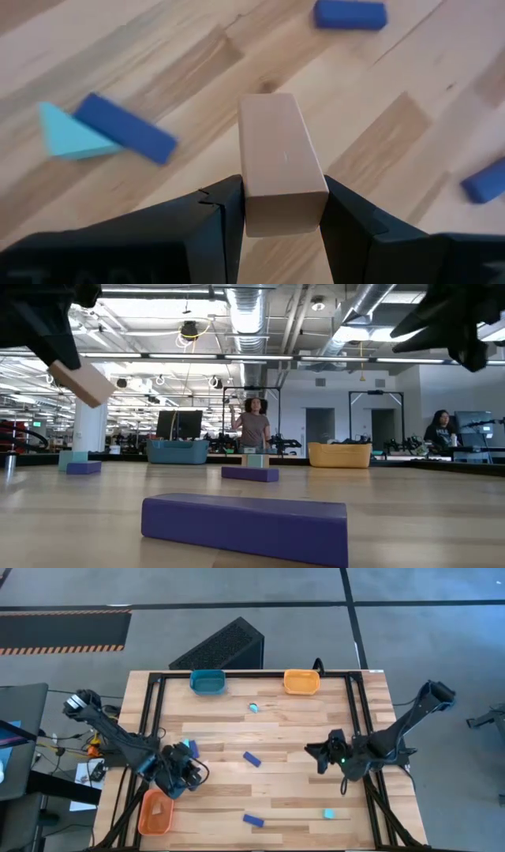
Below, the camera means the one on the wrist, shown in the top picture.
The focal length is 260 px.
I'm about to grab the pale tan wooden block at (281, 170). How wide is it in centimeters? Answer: 2.9 cm
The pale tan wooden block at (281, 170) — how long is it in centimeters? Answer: 6.7 cm
